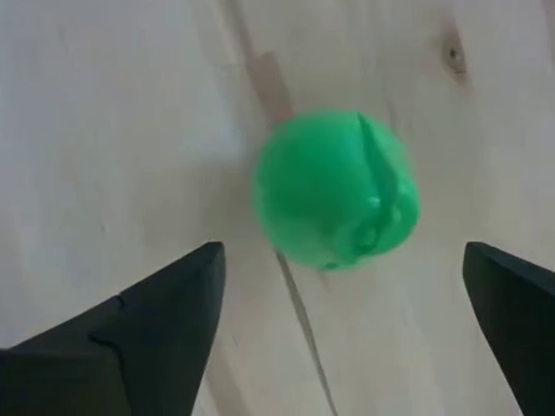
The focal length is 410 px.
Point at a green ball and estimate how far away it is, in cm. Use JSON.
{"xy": [335, 187], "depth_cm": 10.6}
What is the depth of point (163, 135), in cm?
15.5
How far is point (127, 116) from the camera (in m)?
0.153
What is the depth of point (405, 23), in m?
0.152
